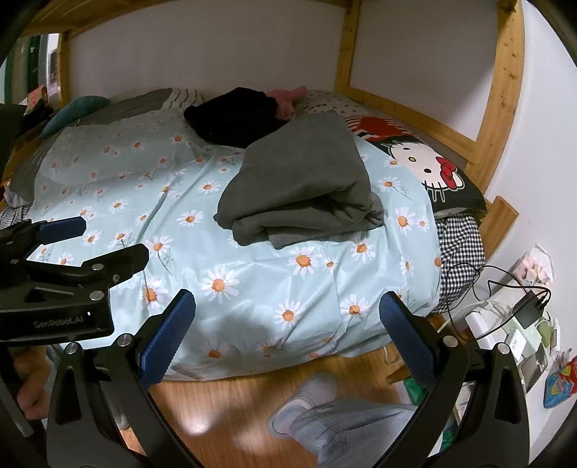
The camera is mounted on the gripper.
The daisy-print bedspread @ x=252, y=281 further away than the surface at x=445, y=223?
No
The daisy-print bedspread @ x=252, y=281 is how far from the surface at x=364, y=213? Tell me briefly.
approx 229 mm
In terms of distance to the camera, which is greater: the surface at x=313, y=341 or the surface at x=137, y=311? Tell me briefly.
The surface at x=313, y=341 is deeper.
Report the depth value at the folded grey garment @ x=299, y=180. Tell me briefly.
Somewhere near 345 mm.
I want the depth gap: how far behind the surface at x=243, y=197 is the surface at x=390, y=80? Tell me briefly.
I'd say 434 mm.
What distance separates the folded grey garment @ x=299, y=180 from the surface at x=313, y=341? Tell me briefly.
They're about 293 mm apart.
The surface at x=423, y=117 closer than the surface at x=364, y=213?
No
